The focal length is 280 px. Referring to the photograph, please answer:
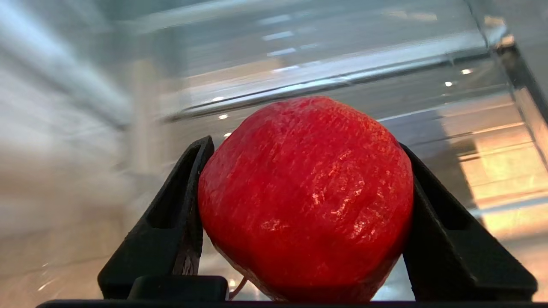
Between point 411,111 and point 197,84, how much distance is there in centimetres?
29.8

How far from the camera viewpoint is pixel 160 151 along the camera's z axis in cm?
38.1

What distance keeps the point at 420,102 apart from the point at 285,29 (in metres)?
0.216

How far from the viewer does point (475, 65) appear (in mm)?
395

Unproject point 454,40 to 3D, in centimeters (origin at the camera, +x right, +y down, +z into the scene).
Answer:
(25.0, -15.5, 37.5)

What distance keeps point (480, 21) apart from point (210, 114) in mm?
388

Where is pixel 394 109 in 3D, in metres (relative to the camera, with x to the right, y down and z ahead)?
(0.174, -0.063, 0.393)

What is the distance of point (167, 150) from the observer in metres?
0.381

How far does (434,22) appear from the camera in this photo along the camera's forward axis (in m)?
0.366

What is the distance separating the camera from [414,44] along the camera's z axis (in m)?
0.369

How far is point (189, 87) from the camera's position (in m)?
0.356

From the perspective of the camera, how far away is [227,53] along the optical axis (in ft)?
1.178

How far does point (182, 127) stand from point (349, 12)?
27.4 cm

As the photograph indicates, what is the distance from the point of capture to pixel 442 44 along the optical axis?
0.377 metres
